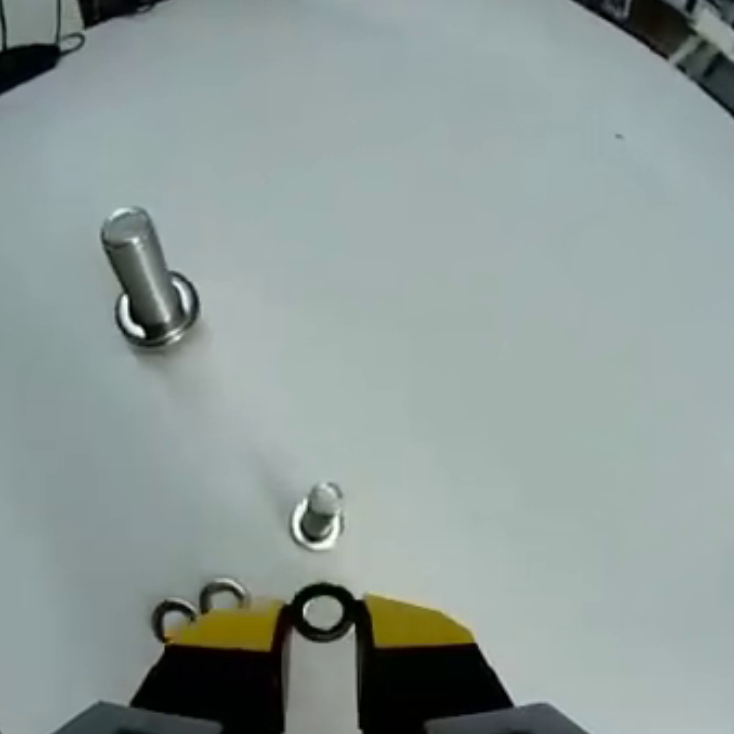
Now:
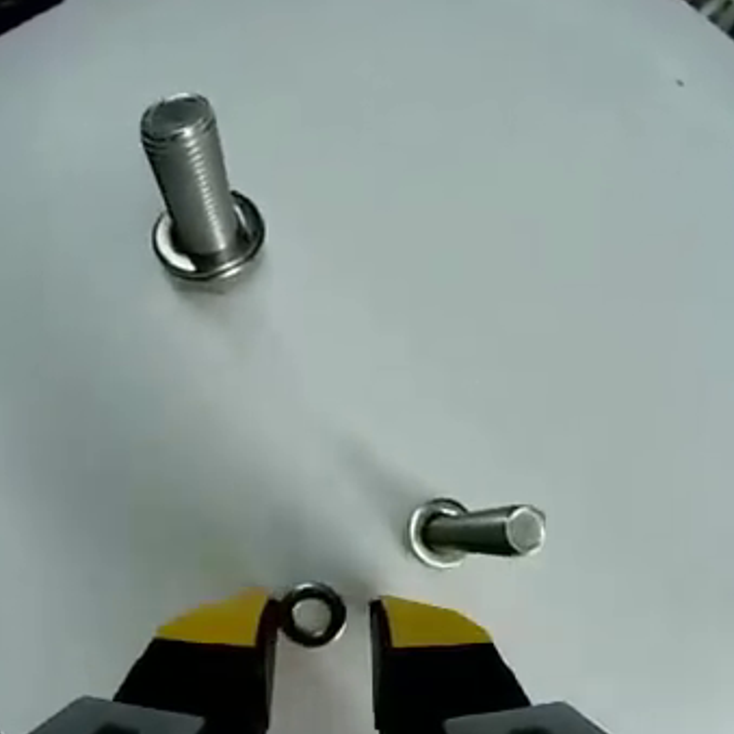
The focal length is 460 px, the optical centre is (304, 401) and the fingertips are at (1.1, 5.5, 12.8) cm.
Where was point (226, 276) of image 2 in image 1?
[171, 341]
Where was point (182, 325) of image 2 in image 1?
[138, 382]
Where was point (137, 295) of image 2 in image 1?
[102, 355]
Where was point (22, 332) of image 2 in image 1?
[15, 377]
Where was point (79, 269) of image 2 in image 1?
[60, 329]
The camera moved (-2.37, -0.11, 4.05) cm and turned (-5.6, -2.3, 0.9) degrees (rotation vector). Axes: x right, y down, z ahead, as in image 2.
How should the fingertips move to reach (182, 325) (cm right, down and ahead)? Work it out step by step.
In image 1: (138, 382)
Lens distortion: too large to triangulate
Estimated depth ≈ 15.0 cm
Right of the camera = (x - centre x) * depth / focal length = (182 - 304) * 15.0 / 460 = -4.0 cm
Down from the camera = (y - centre y) * depth / focal length = (325 - 401) * 15.0 / 460 = -2.5 cm
From the fingertips = (right, down, depth) - fingertips = (-4.0, -2.5, 15.0) - (1.1, 5.5, 12.8) = (-5.1, -8.0, 2.2) cm
Between the fingers? no
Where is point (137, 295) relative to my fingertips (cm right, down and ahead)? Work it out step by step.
In image 1: (102, 355)
Lens distortion: too large to triangulate
Estimated depth ≈ 15.3 cm
Right of the camera ≈ -5.9 cm
Down from the camera ≈ -3.8 cm
From the fingertips = (right, down, depth) - fingertips = (-5.9, -3.8, 15.3) - (1.1, 5.5, 12.8) = (-7.0, -9.3, 2.5) cm
Between the fingers? no
